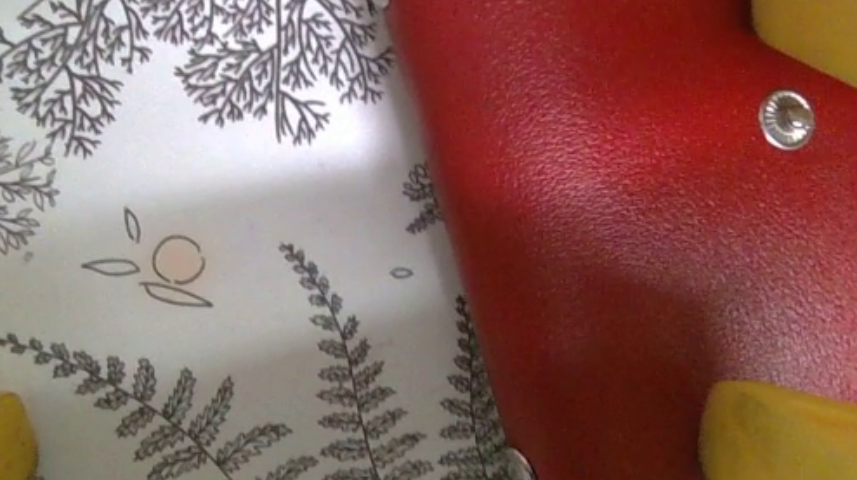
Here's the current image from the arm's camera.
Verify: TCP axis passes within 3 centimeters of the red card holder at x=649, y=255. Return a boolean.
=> False
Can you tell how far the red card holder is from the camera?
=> Around 9.1 centimeters.
